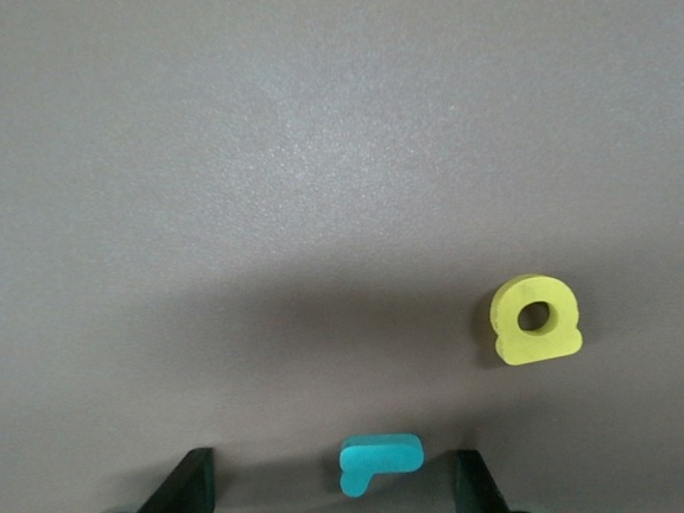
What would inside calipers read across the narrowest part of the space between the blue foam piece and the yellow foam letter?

3.5 centimetres

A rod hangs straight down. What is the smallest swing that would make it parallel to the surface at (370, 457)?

87 degrees

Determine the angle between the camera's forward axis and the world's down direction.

3 degrees

